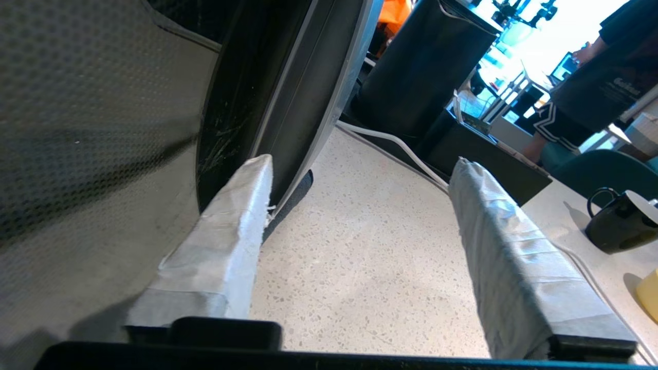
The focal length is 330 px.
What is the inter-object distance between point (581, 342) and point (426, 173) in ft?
1.497

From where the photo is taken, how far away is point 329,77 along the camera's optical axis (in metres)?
0.143

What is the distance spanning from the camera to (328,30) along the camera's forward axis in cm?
13.0

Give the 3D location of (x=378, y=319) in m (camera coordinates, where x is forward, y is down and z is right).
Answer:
(0.304, 0.124, 0.044)

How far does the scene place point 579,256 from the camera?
54.0 cm

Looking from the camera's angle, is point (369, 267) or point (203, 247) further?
point (369, 267)

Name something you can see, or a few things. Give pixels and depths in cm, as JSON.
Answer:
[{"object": "black mug", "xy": [622, 221], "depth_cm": 56.6}]

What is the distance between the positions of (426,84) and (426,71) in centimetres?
1.9

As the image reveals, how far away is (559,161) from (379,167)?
147.3 centimetres

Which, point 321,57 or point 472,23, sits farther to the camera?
point 472,23

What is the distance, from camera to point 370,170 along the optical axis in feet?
1.541

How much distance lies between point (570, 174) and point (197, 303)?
68.61 inches

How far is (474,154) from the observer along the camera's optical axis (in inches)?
18.78

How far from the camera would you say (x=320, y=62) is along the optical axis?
0.454 feet

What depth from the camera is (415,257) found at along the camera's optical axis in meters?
0.386

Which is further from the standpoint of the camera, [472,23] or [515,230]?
[472,23]

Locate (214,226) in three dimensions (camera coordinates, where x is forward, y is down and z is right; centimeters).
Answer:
(9.2, 1.2, -3.2)

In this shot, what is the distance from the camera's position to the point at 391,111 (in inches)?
19.94
